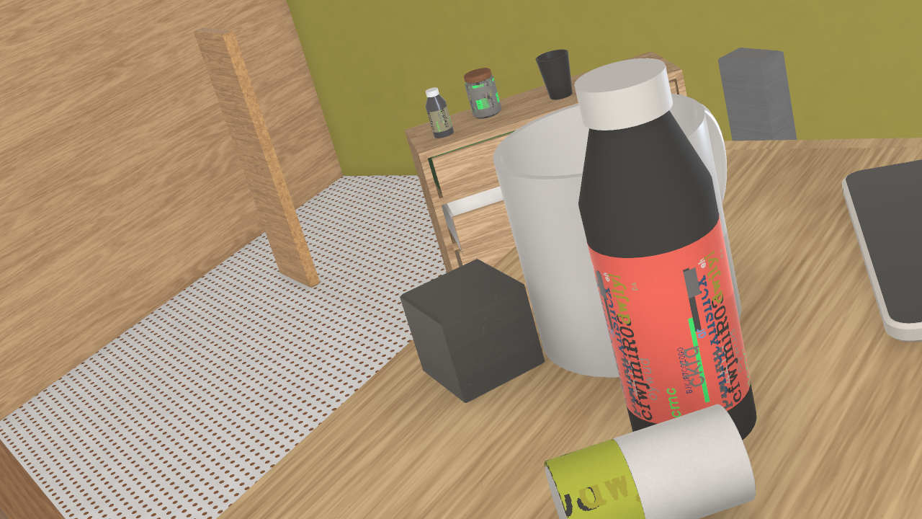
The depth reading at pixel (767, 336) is 49.1 centimetres.
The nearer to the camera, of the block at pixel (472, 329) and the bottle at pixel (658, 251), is the bottle.
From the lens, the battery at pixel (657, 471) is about 38.4 centimetres away.
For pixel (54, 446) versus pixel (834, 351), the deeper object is pixel (54, 446).
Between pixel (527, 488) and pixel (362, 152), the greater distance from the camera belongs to pixel (362, 152).
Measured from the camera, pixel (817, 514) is 38.8 centimetres away.
